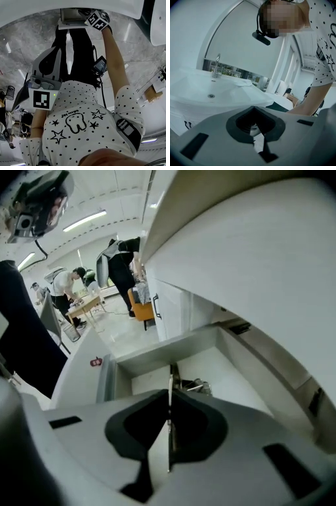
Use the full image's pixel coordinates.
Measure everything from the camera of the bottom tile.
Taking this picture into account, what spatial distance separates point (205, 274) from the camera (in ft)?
0.304

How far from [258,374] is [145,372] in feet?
0.678

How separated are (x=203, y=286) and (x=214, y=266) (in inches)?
1.11

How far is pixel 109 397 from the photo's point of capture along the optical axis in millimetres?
108

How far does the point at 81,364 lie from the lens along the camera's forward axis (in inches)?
3.80

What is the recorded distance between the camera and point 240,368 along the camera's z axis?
0.155 metres

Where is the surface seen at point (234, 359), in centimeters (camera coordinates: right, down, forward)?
(12.7, 4.1, 16.6)

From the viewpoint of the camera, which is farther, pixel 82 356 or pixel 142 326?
pixel 142 326

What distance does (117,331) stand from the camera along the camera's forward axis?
4.646 feet

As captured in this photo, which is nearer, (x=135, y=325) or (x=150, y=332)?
(x=150, y=332)

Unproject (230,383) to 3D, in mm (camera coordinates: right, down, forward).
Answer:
(110, 81, 149)

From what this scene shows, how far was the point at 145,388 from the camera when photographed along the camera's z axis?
0.177 meters

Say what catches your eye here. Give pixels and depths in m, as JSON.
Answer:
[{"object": "open drawer", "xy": [157, 349], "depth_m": 0.176}]

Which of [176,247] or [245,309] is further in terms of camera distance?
[176,247]

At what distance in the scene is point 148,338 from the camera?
117.2 cm

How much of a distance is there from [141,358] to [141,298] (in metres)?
0.928

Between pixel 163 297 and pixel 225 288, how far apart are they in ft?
0.881

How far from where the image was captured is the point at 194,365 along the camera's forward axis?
0.194 m
